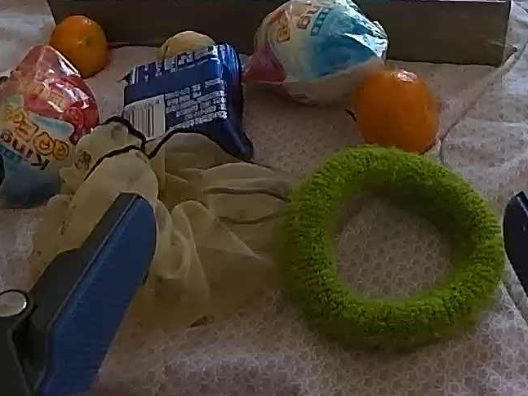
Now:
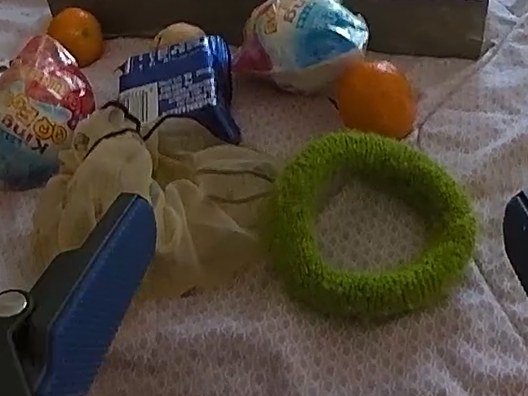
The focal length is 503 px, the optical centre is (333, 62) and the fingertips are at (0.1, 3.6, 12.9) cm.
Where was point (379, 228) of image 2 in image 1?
[402, 250]
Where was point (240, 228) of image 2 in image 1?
[253, 252]
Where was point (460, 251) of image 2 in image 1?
[490, 274]
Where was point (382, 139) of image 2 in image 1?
[404, 153]
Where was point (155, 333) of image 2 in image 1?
[163, 366]
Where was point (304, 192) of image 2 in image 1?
[322, 212]
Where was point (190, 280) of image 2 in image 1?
[200, 308]
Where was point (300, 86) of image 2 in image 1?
[315, 97]
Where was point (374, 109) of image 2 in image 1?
[394, 120]
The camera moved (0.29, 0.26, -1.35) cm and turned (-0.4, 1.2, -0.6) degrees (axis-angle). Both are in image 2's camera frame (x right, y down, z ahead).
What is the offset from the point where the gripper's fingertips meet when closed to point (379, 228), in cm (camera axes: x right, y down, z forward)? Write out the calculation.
Match in image 1: (402, 250)
Lens distortion: too large to triangulate
Depth ~ 18.8 cm
Right of the camera ~ 1.8 cm
Down from the camera ~ 6.5 cm
Offset = (right, down, depth) - fingertips = (1.8, 6.5, 18.8) - (0.1, 3.6, 12.9) = (1.7, 2.9, 5.9) cm
If I closed now, would that point be between the fingertips? no
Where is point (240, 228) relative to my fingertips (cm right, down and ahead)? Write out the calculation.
Match in image 1: (253, 252)
Lens distortion: too large to triangulate
Depth ~ 17.0 cm
Right of the camera ~ -3.3 cm
Down from the camera ~ 5.9 cm
Offset = (right, down, depth) - fingertips = (-3.3, 5.9, 17.0) - (0.1, 3.6, 12.9) = (-3.4, 2.3, 4.1) cm
If I closed now, would that point be between the fingertips? no
